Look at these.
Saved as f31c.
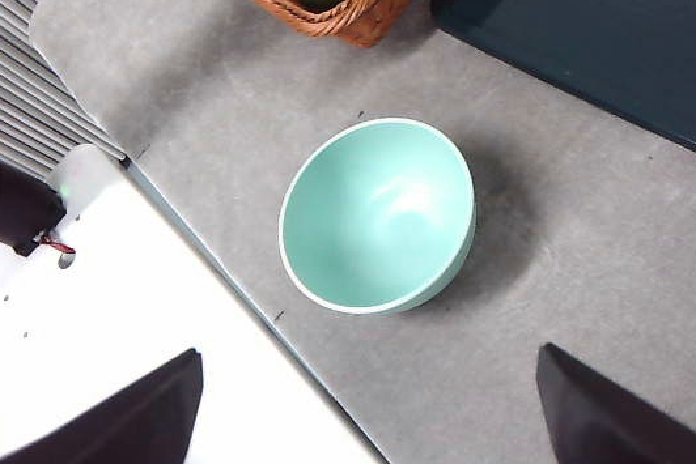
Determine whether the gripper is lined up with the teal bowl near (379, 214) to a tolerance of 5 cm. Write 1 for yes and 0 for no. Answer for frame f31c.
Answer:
0
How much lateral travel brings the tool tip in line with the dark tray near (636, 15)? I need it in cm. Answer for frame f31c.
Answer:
The horizontal offset in the image from the tool tip to the dark tray near (636, 15) is 16.5 cm right.
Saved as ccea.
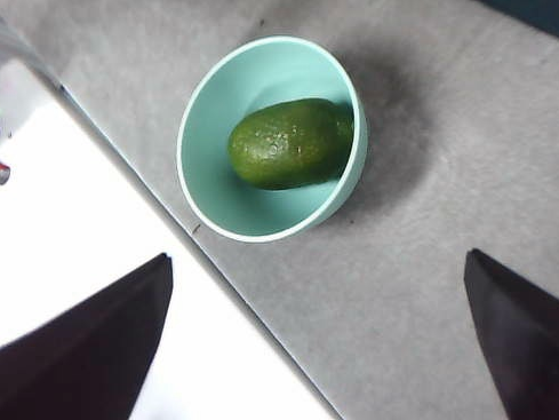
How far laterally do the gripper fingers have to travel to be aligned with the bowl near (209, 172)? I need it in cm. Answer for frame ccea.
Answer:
Measured sideways from the fingers, the position of the bowl near (209, 172) is 6.8 cm left.
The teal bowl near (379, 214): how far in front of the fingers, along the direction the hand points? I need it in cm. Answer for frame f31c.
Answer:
Along where the gripper points, the separation between its tips and the teal bowl near (379, 214) is 26.2 cm.
